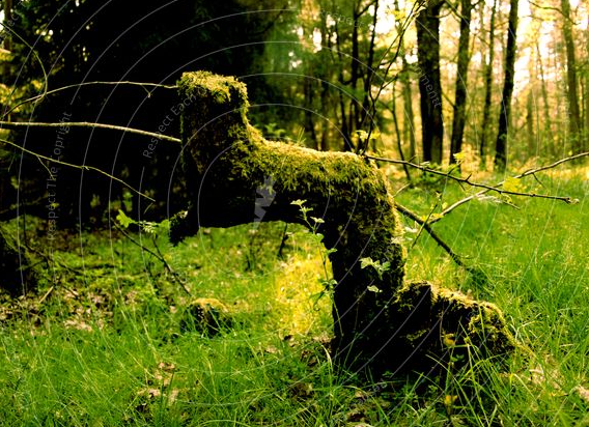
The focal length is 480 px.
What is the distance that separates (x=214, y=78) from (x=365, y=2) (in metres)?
7.30

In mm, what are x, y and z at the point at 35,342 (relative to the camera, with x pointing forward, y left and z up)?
(3328, 1862, -928)

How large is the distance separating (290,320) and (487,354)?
146cm

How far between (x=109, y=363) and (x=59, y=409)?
1.77 feet

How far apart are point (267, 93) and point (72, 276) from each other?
3.68 m

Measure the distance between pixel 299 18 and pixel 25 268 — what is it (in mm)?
5163

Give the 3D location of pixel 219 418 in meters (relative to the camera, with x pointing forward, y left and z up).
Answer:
(2.42, 0.39, -1.05)

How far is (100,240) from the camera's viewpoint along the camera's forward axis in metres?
6.67

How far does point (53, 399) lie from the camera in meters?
2.58

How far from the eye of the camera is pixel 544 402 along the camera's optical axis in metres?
2.15

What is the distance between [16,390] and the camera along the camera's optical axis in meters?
2.66

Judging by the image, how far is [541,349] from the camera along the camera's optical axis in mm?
2558

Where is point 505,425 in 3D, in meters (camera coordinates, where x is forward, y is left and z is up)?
(2.18, -0.93, -0.94)

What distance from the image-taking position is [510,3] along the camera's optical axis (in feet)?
23.1

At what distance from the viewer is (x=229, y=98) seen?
8.34ft

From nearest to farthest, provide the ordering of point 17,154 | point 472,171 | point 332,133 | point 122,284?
point 472,171
point 122,284
point 17,154
point 332,133

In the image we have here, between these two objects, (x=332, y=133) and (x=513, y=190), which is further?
(x=332, y=133)

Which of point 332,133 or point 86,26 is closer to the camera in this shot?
point 86,26

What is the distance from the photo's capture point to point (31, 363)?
3.08 metres

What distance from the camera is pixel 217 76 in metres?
2.64

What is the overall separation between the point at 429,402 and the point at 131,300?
3.16 meters

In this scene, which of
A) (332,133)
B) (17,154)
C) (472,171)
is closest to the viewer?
(472,171)

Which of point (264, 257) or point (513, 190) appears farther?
point (264, 257)
